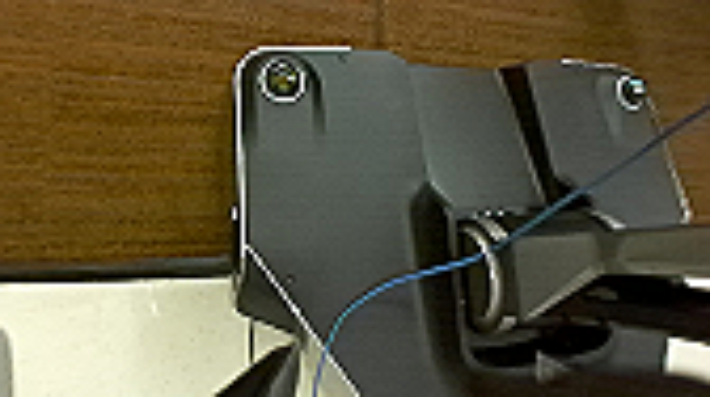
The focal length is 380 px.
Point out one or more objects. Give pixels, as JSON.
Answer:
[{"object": "thin blue cable", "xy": [424, 272]}]

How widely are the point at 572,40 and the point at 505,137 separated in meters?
0.570

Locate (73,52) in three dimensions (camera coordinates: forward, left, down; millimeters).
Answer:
(660, 484, -252)

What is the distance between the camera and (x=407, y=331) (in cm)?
41.3

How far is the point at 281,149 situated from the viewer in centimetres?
44.3

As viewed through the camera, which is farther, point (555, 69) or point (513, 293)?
point (555, 69)

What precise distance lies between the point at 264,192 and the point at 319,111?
12.1 centimetres

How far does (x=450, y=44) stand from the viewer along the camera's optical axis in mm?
848

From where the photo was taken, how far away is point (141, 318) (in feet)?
2.052

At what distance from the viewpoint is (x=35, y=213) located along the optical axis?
2.010 feet

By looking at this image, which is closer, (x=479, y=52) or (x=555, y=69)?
(x=555, y=69)

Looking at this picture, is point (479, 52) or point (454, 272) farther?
point (479, 52)

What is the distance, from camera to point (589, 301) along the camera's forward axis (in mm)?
320

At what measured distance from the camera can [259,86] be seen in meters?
0.449

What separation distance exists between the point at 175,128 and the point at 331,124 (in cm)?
37.0

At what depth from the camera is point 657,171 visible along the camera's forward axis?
0.601 meters

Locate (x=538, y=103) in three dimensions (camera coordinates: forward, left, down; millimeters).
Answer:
(562, -270, -140)

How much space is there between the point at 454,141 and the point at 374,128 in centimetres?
13.2
